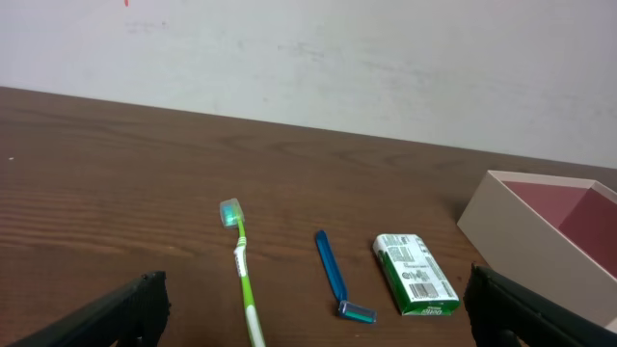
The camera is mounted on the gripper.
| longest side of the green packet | 8.7cm |
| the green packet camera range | 28.9cm |
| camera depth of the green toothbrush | 34.5cm |
